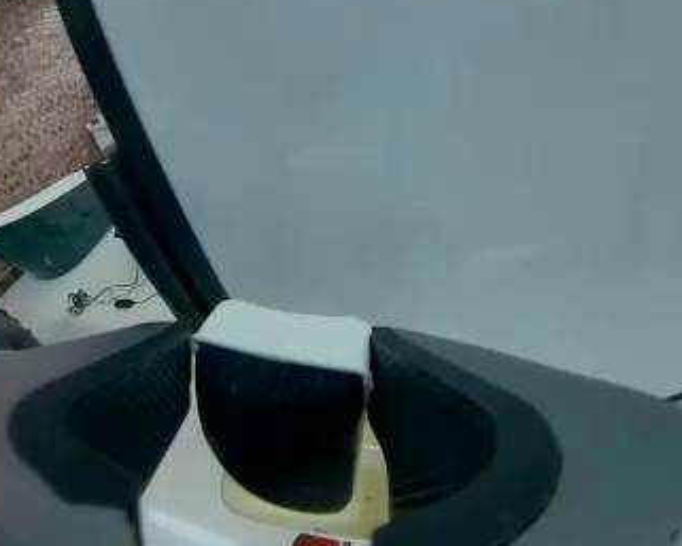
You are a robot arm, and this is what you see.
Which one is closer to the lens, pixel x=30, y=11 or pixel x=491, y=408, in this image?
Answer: pixel x=491, y=408
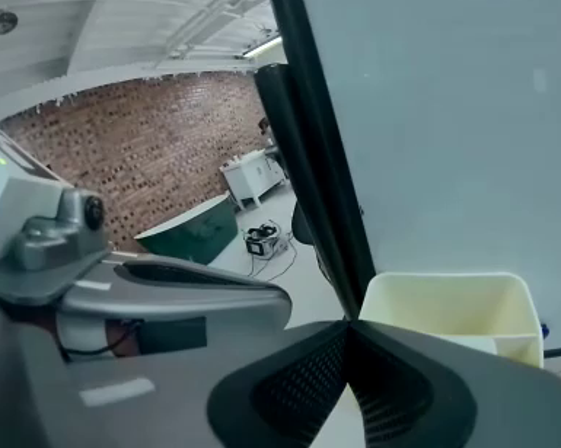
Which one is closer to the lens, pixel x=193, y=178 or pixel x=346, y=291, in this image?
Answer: pixel x=346, y=291
